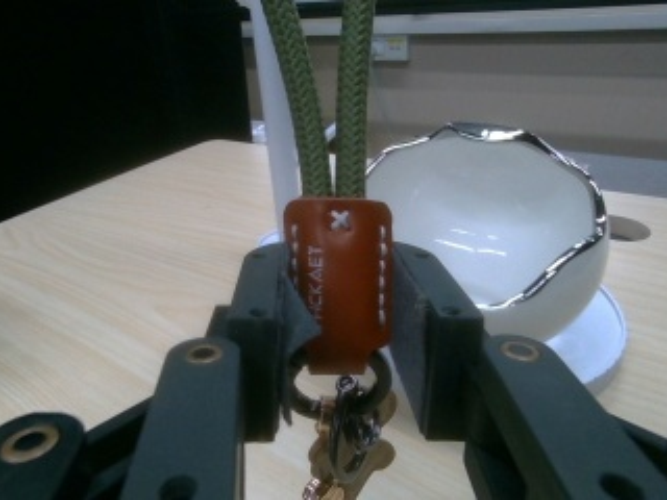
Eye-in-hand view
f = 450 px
Compared with the keychain, is the surface at [415, 61] closer to the camera? Not visible? Then just say "n/a". Answer: No
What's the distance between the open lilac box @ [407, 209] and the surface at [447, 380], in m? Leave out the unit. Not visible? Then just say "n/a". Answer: n/a
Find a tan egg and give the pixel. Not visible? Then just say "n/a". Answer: n/a
